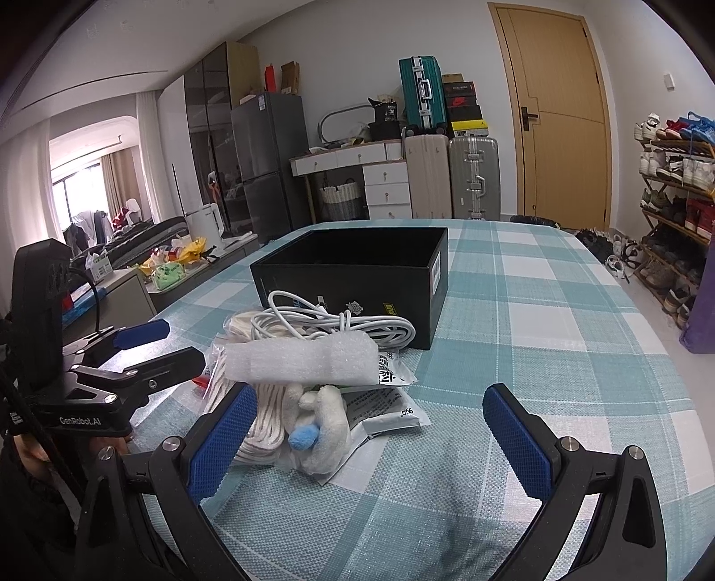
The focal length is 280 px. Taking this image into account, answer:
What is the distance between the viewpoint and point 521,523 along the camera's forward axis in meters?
0.092

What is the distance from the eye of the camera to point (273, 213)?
7.554 feet

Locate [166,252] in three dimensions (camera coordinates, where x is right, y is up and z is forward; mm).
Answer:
(-859, 240, 901)

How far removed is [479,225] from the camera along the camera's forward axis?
546 millimetres

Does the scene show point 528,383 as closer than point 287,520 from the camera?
No

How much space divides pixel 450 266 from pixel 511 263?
96 millimetres

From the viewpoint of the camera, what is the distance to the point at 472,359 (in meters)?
0.208

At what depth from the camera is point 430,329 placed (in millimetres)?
216

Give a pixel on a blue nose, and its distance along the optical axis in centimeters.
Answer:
[304, 437], 11.1 centimeters

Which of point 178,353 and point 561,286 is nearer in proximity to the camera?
point 178,353

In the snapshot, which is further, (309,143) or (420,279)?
(309,143)

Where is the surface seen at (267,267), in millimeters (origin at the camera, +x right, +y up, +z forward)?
(-99, 40, 246)

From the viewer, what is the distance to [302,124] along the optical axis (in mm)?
2136

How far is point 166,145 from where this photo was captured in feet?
7.443

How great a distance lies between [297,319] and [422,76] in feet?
6.619

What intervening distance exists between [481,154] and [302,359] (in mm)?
1879

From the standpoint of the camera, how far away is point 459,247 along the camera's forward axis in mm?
439

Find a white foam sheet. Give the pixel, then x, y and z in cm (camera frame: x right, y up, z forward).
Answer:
(300, 359), at (-3.6, -2.5, 13.4)

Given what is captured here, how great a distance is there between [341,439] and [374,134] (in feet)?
6.973
